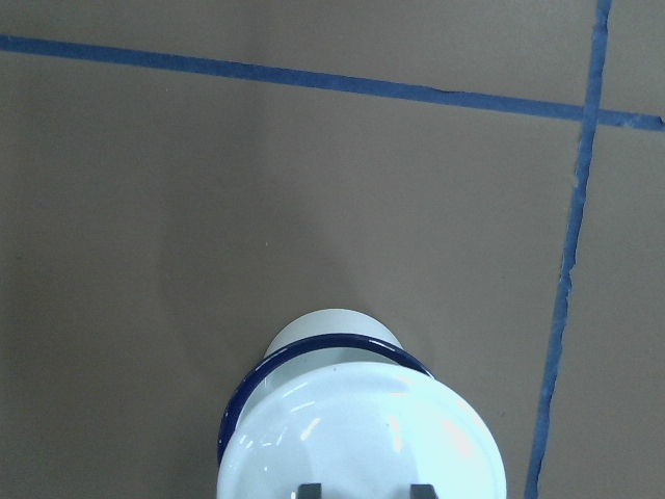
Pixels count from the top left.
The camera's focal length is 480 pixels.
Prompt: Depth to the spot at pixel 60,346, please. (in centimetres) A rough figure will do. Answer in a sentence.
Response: It's roughly 31 cm from the lens.

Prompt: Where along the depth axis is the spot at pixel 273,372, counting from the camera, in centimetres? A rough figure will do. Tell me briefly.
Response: 21 cm, roughly.

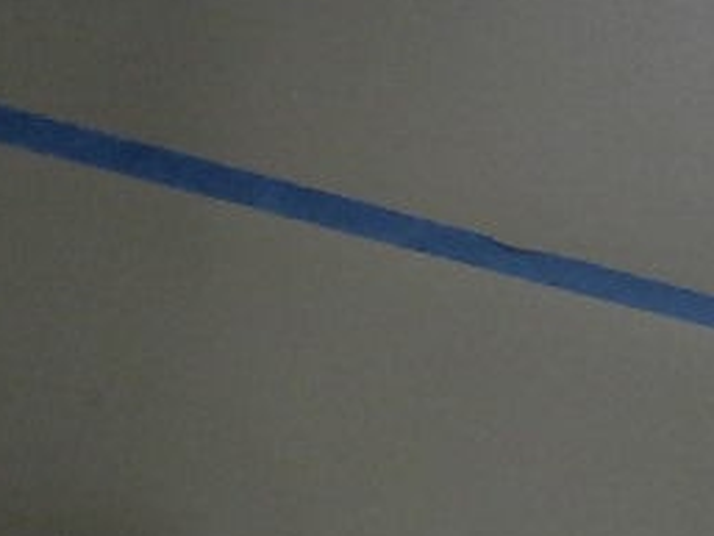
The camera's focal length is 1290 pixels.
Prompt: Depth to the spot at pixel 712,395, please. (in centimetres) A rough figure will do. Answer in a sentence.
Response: It's roughly 38 cm from the lens.

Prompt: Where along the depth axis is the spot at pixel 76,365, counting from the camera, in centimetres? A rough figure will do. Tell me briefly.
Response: 36 cm, roughly.

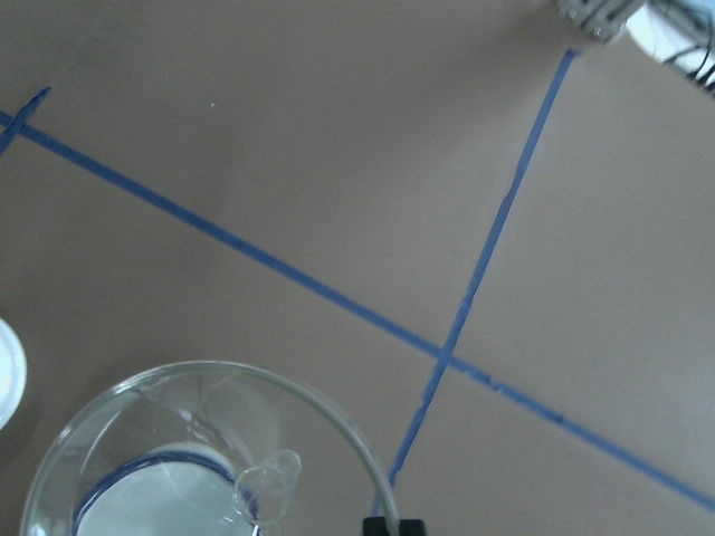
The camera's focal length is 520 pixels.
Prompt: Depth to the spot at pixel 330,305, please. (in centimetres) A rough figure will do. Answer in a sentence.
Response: It's roughly 43 cm from the lens.

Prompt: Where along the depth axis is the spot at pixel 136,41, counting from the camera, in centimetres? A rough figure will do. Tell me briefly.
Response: 43 cm, roughly.

